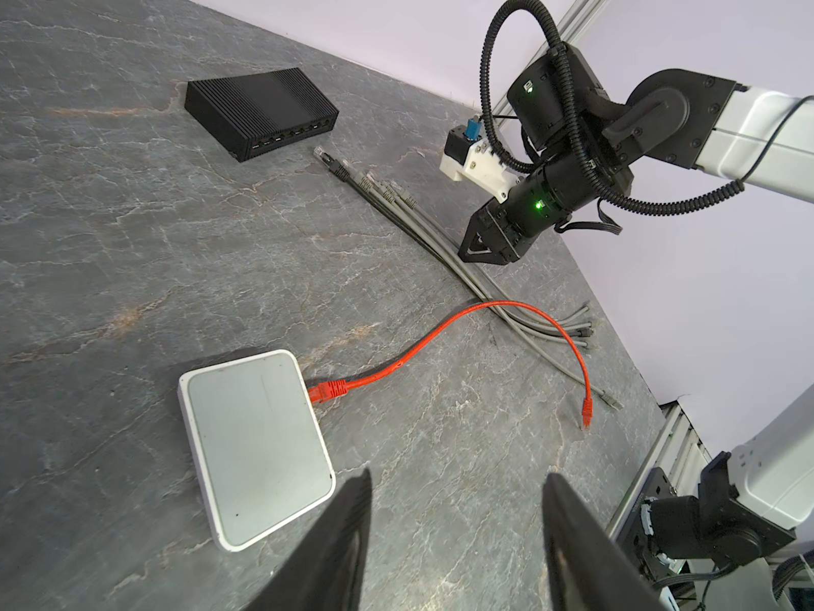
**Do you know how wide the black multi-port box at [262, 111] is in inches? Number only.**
3.2

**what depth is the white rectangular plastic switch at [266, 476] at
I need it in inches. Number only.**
8.5

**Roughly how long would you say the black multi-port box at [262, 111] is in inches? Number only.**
5.6

